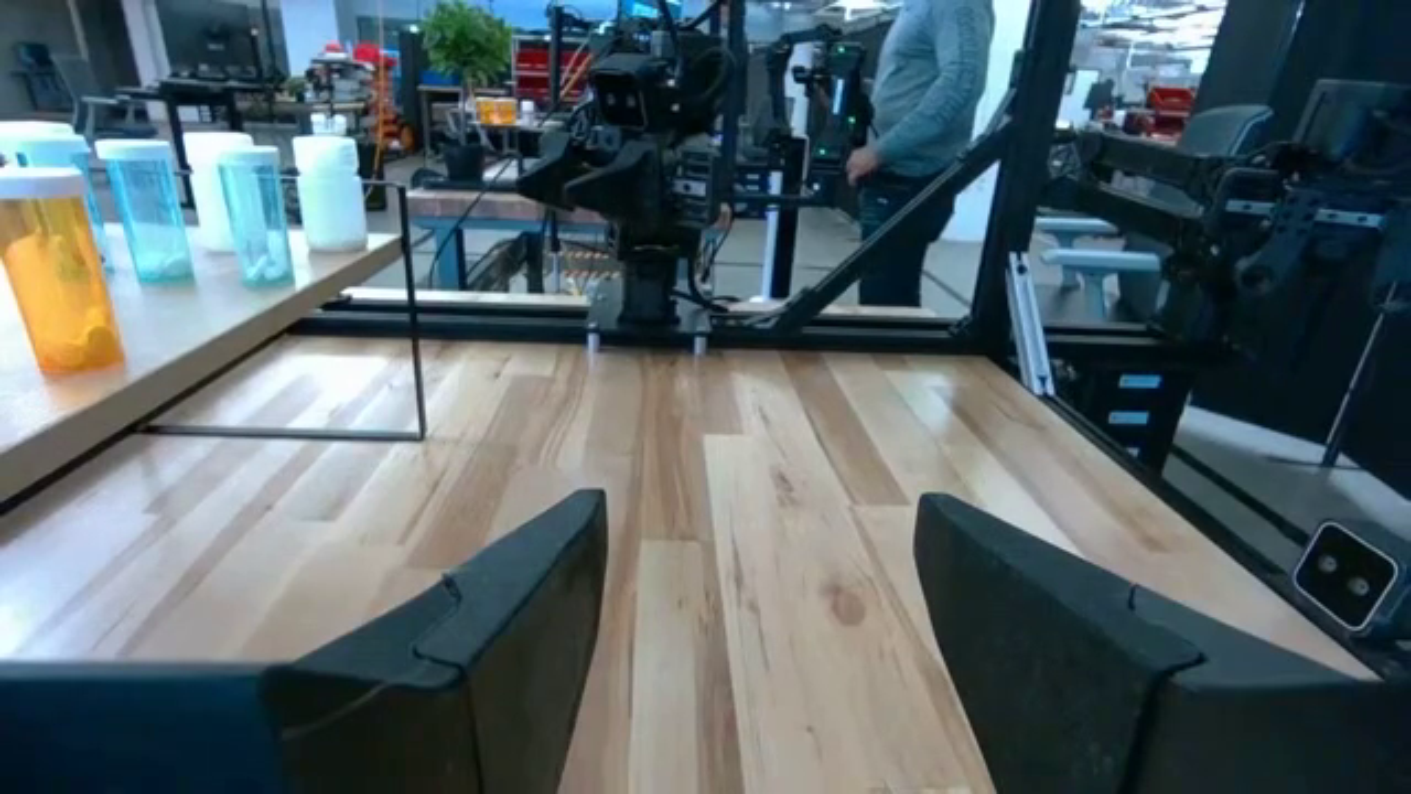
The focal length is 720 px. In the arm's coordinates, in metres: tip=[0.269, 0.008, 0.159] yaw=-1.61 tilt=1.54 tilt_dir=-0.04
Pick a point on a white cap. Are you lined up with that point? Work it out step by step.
White cap: pixel (51, 179)
Going straight down, the gripper lands: below the image
Error right in the image ≈ -0.210 m
Error up in the image ≈ 0.125 m
Image right, in the arm's axes = (cos(yaw), sin(yaw)) = (cos(-1.61), sin(-1.61)) = (-0.039, -0.999)
Image up, in the arm's axes = (-sin(yaw), cos(yaw)) = (0.999, -0.039)
Move = error right · image right + error up · image up = -0.210 · (-0.039, -0.999) + 0.125 · (0.999, -0.039) = (0.133, 0.205) m
Goal = tip + move = (0.269, 0.008) + (0.133, 0.205) = (0.402, 0.213) m
Length of the move = √(0.133² + 0.205²) = 0.244 m
Lined up (within 0.02 m)? 0.244 ≥ 0.02, so no
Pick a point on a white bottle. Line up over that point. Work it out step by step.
White bottle: pixel (325, 155)
Going straight down, the gripper lands: below the image
Error right in the image ≈ -0.232 m
Error up in the image ≈ 0.327 m
Image right, in the arm's axes = (cos(yaw), sin(yaw)) = (cos(-1.61), sin(-1.61)) = (-0.039, -0.999)
Image up, in the arm's axes = (-sin(yaw), cos(yaw)) = (0.999, -0.039)
Move = error right · image right + error up · image up = -0.232 · (-0.039, -0.999) + 0.327 · (0.999, -0.039) = (0.336, 0.219) m
Goal = tip + move = (0.269, 0.008) + (0.336, 0.219) = (0.605, 0.227) m
Length of the move = √(0.336² + 0.219²) = 0.401 m
Lined up to begin with (within 0.02 m)? 0.401 ≥ 0.02, so no
